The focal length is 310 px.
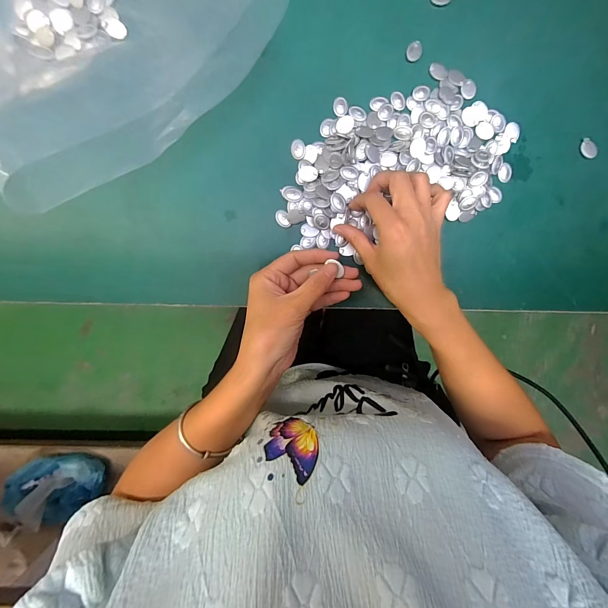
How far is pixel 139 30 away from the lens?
0.278m

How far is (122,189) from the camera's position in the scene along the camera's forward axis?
31.2cm

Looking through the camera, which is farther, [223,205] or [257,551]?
[223,205]

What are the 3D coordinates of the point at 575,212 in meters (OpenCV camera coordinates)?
(0.306, -0.104, 0.321)

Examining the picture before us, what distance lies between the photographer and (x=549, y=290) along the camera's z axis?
1.086ft

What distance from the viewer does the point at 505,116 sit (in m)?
0.293

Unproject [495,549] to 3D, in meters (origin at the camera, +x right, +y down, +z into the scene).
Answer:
(0.103, 0.130, 0.169)

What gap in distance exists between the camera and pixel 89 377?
113.9 centimetres

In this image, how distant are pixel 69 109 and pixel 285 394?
348 millimetres

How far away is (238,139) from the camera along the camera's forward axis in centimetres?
29.9

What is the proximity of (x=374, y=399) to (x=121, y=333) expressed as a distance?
1.086 meters

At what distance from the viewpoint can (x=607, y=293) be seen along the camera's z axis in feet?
1.096

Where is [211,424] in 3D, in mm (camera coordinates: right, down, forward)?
(-79, 103, 288)

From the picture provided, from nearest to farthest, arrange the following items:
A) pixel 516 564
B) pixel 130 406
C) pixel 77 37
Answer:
1. pixel 516 564
2. pixel 77 37
3. pixel 130 406

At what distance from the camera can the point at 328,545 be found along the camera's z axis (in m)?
0.181

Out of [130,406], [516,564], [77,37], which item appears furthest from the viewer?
[130,406]

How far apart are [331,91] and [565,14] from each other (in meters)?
0.252

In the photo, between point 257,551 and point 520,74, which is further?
point 520,74

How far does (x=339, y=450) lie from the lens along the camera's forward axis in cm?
21.1

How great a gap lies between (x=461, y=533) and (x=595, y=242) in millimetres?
344

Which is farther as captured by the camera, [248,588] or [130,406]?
[130,406]

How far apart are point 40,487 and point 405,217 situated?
1163 mm

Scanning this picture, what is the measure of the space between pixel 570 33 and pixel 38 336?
1.521 m
